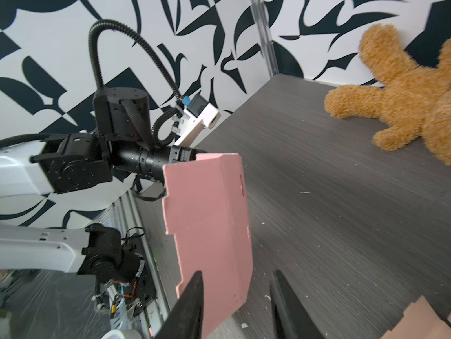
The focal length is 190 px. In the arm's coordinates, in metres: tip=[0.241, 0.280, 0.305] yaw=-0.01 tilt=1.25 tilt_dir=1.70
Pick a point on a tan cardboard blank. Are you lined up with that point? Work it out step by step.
Tan cardboard blank: at (422, 325)
Where the gripper would land if it went straight down: (308, 332)
Offset right in the image ≈ 0.142 m
Offset up in the image ≈ -0.001 m
Image right, in the arm's axes = (cos(yaw), sin(yaw)) = (cos(-0.01), sin(-0.01)) = (1.000, -0.010)
Image up, in the arm's axes = (-sin(yaw), cos(yaw)) = (0.010, 1.000)
Move = offset right × image right + offset up × image up = 0.142 × (1.000, -0.010) + (-0.001) × (0.010, 1.000) = (0.142, -0.002) m
New position = tip + move = (0.241, 0.280) + (0.142, -0.002) = (0.383, 0.278) m
Distance to move = √(0.142² + (-0.002)²) = 0.142 m
Lined up (within 0.02 m)? 0.142 ≥ 0.02, so no
